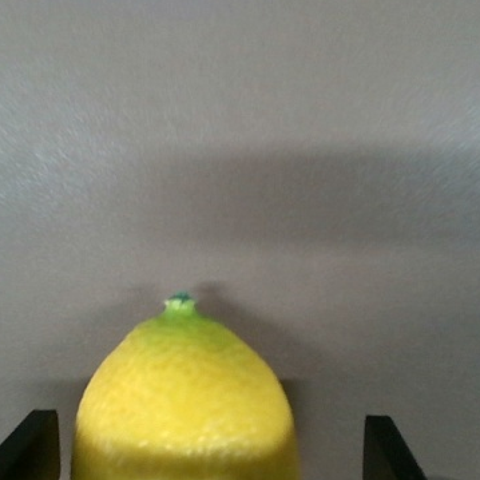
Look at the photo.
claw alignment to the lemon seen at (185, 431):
Left 0 centimeters; up 2 centimeters.
